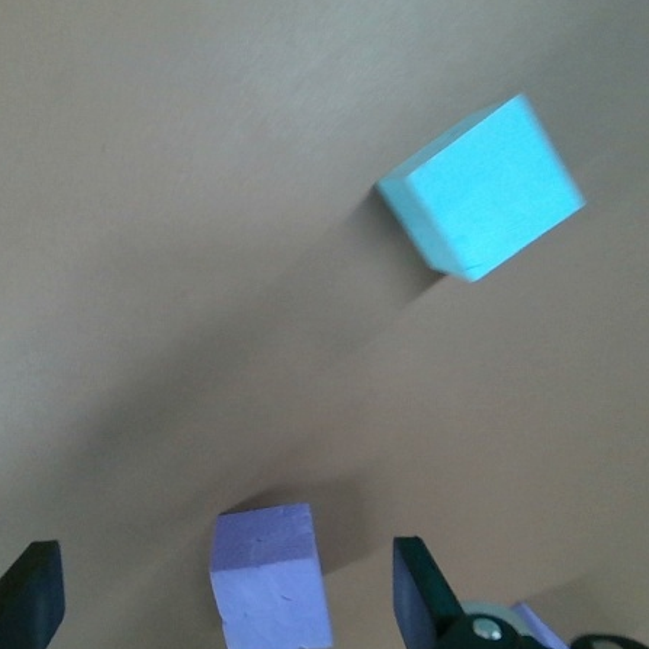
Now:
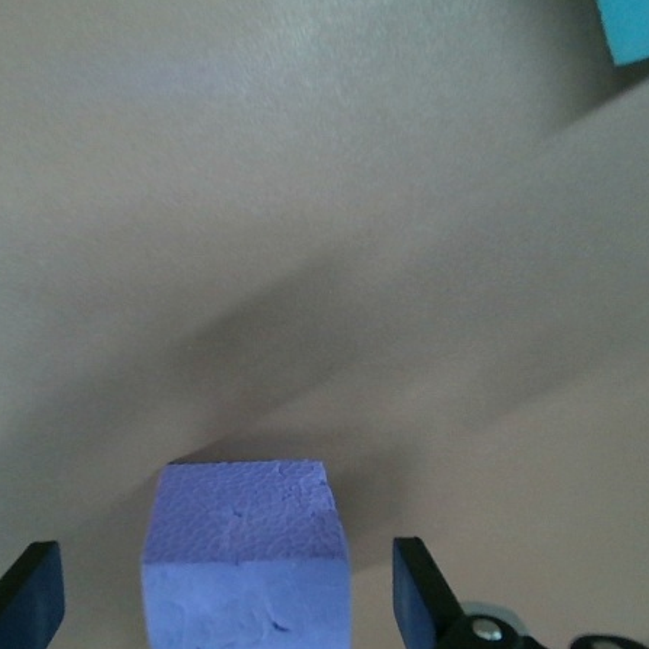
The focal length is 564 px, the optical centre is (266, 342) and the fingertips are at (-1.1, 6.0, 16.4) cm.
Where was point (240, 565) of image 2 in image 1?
[260, 567]
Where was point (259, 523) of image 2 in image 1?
[269, 544]
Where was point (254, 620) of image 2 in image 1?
[272, 596]
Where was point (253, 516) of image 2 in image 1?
[266, 540]
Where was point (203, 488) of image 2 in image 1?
[239, 527]
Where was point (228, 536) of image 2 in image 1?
[253, 553]
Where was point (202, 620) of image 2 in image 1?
[245, 599]
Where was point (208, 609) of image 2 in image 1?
[247, 592]
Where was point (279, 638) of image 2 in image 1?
[287, 604]
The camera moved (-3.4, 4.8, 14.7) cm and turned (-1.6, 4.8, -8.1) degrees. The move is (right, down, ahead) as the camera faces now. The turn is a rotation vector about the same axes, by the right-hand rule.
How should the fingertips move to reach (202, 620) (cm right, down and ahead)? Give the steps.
Match in image 1: (245, 599)
Lens distortion: small
Without the rotation = (245, 599) rotated by (1.6, -4.8, 8.1) degrees = (163, 574)
Shift in y = 574 - 620 = -46 px
Pixels from centre = 574 - 342 = 232 px
Depth = (focal length * move down - pixels from centre * move ahead) / shift = (564 * 4.8 - 232 * 14.7) / (-46) = (2707.2 - 3410.4) / (-46) = -703.2 / (-46) = 15.3 cm
Right of the camera = (x - centre x) * depth / focal length = (202 - 266) * 15.3 / 564 = -1.7 cm
Down from the camera = (y - centre y) * depth / focal length = (620 - 342) * 15.3 / 564 = 7.5 cm
From the fingertips = (right, down, depth) - fingertips = (-1.7, 7.5, 15.3) - (-1.1, 6.0, 16.4) = (-0.6, 1.5, -1.1) cm
Would closing now pinch that exact spot? maybe
